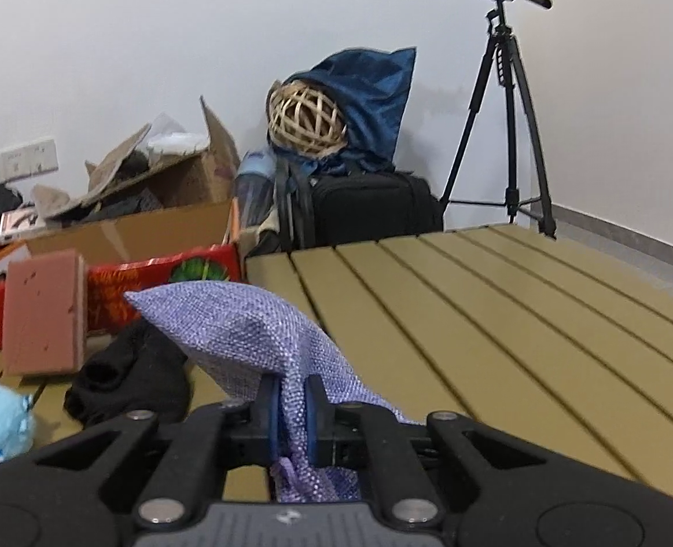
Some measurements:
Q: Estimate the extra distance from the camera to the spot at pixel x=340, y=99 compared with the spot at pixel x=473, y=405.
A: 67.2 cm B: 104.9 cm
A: A
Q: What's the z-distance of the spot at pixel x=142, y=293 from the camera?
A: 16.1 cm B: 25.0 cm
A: A
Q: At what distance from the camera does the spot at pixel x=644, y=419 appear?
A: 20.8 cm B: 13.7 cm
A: A
